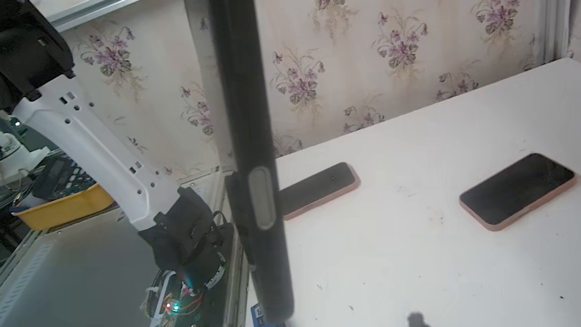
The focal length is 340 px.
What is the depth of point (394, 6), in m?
0.702
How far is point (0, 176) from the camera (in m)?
1.102
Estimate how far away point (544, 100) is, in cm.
63.8
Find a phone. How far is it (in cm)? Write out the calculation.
Position in the image: (520, 188)
Edges: (473, 216), (561, 165)
Size in pixels = √((561 − 473)² + (216 − 165)²) = 102 px
Real size ≈ 15.1 cm
Distance from the camera = focal length × real size ÷ size in pixels = 340 × 15.1 ÷ 102 = 50.3 cm
